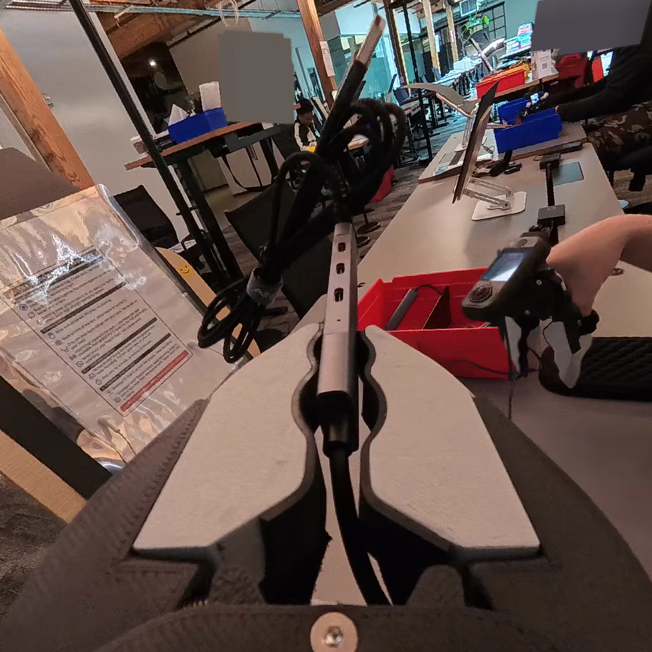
camera to the slim grey hub at (x=343, y=292) distance pls
Answer: 5.3 inches.
Find the distance between the plastic-covered sheet at (x=63, y=307) and the camera.
Answer: 18.6 inches.
The slim grey hub at (x=343, y=292) from the spot at pixel (x=395, y=381), distance?
Answer: 1.8 inches.
